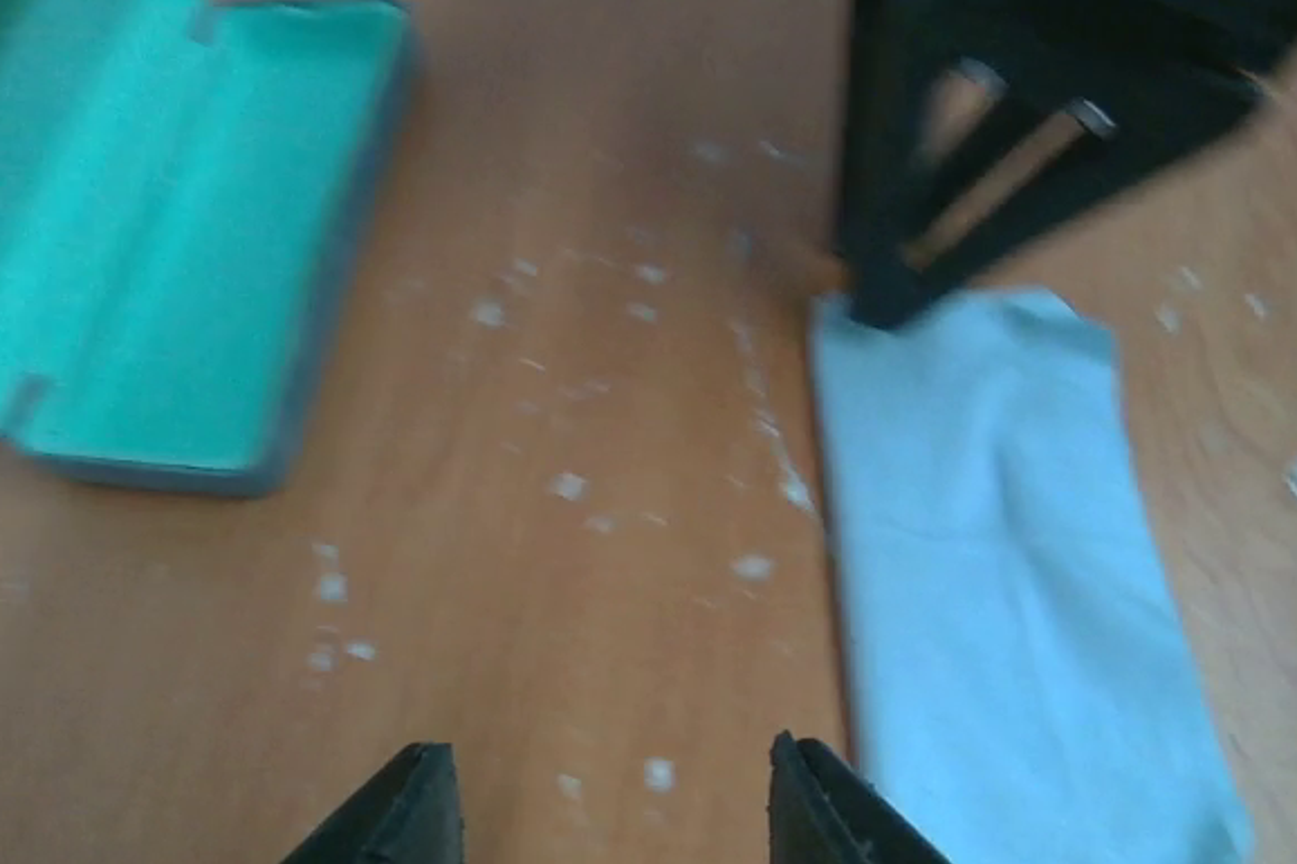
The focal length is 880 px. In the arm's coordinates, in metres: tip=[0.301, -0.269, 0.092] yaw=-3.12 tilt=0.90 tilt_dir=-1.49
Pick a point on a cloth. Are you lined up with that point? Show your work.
Cloth: pixel (1035, 721)
Where the gripper would land if lowered straight down: (651, 851)
Gap right in the image ≈ 0.078 m
Gap up in the image ≈ 0.023 m
Image right, in the arm's axes = (cos(yaw), sin(yaw)) = (cos(-3.12), sin(-3.12)) = (-1.000, -0.022)
Image up, in the arm's axes = (-sin(yaw), cos(yaw)) = (0.022, -1.000)
Move = gap right · image right + gap up · image up = 0.078 · (-1.000, -0.022) + 0.023 · (0.022, -1.000) = (-0.077, -0.025) m
Goal = tip + move = (0.301, -0.269) + (-0.077, -0.025) = (0.224, -0.294) m
Length of the move = √((-0.077)² + (-0.025)²) = 0.081 m
Lined up (within 0.02 m)? 0.081 ≥ 0.02, so no
